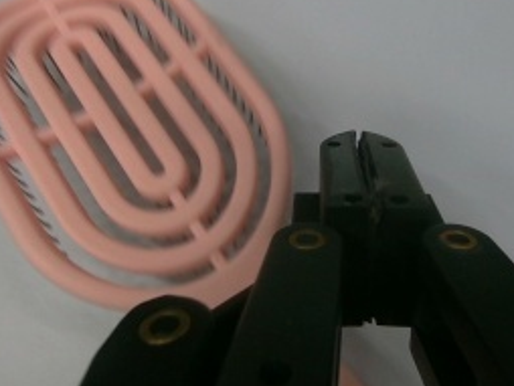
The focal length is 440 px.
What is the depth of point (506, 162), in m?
0.16
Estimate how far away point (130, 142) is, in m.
0.12
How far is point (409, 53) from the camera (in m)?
0.17
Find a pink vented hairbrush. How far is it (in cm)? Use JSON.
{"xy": [118, 73], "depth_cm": 12.6}
